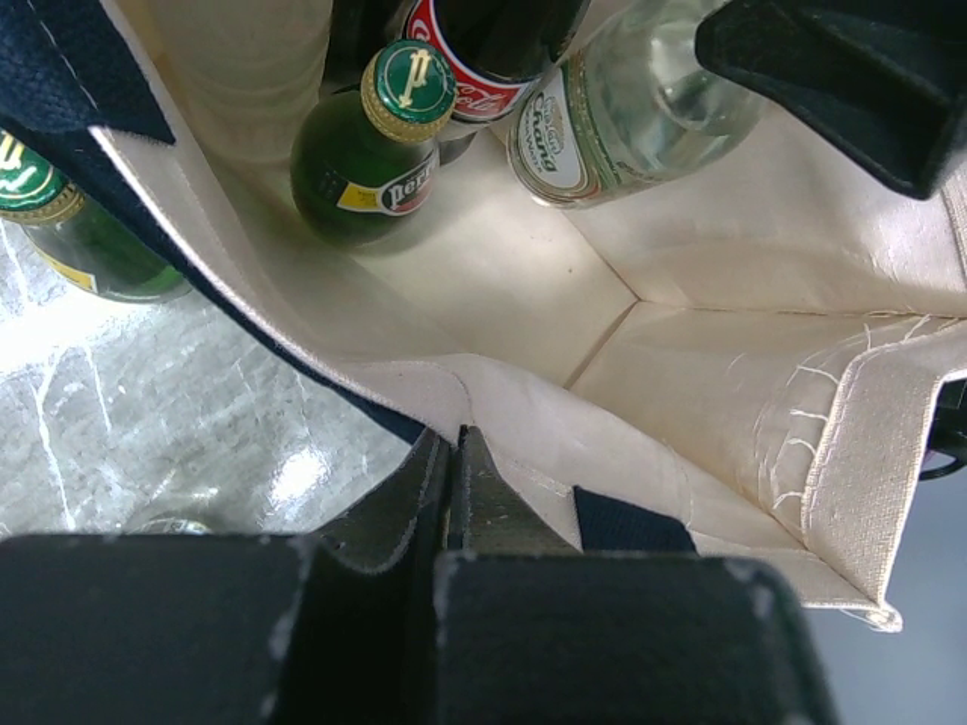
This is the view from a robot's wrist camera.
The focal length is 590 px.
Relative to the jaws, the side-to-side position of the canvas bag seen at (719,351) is 11 cm to the right.
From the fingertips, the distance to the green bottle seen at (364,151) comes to 12 cm.
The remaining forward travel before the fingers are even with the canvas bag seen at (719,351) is 10 cm.
